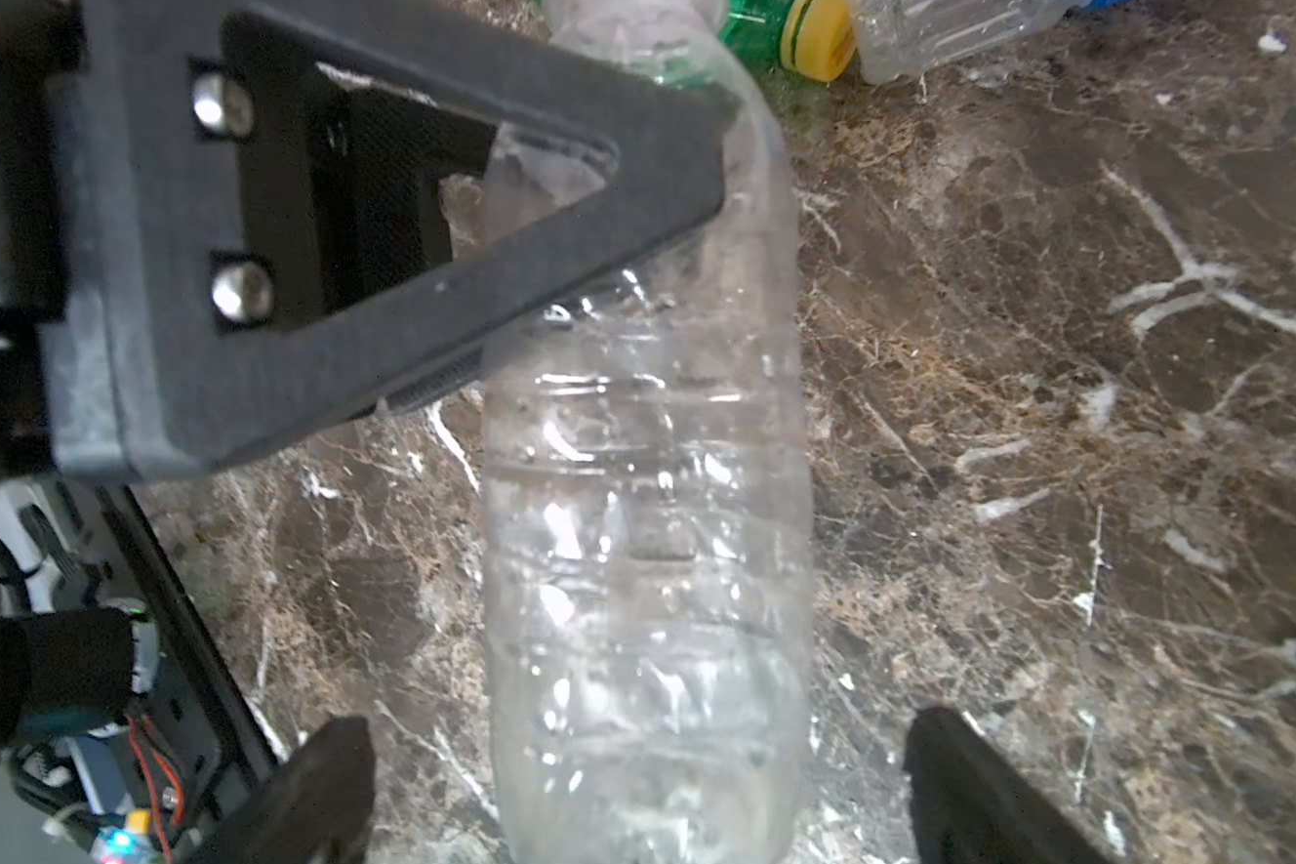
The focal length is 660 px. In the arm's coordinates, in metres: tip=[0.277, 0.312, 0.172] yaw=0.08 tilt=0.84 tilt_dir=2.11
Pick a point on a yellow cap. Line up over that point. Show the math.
Yellow cap: pixel (820, 32)
Going straight down, the gripper lands at: (641, 743)
Offset right in the picture ~ 0.019 m
Offset up in the picture ~ 0.197 m
Picture right, in the arm's axes = (cos(yaw), sin(yaw)) = (cos(0.08), sin(0.08)) = (0.997, 0.080)
Picture up, in the arm's axes = (-sin(yaw), cos(yaw)) = (-0.080, 0.997)
Move = offset right * picture right + offset up * picture up = 0.019 * (0.997, 0.080) + 0.197 * (-0.080, 0.997) = (0.003, 0.198) m
Target = tip + move = (0.277, 0.312) + (0.003, 0.198) = (0.280, 0.510) m
Distance to move = sqrt(0.003**2 + 0.198**2) = 0.198 m
Lined up before moving (within 0.02 m)? 0.198 >= 0.02, so no
